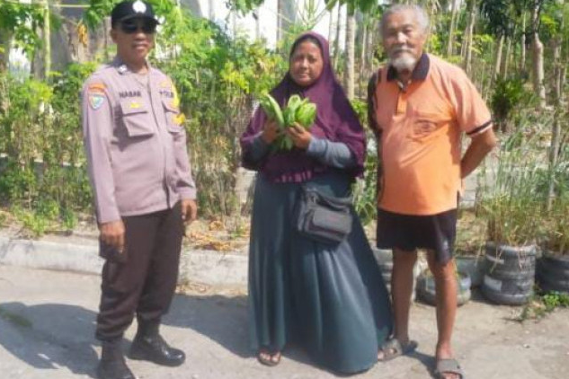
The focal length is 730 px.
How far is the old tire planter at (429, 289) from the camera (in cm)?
482.8
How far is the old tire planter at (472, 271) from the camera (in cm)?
509.0
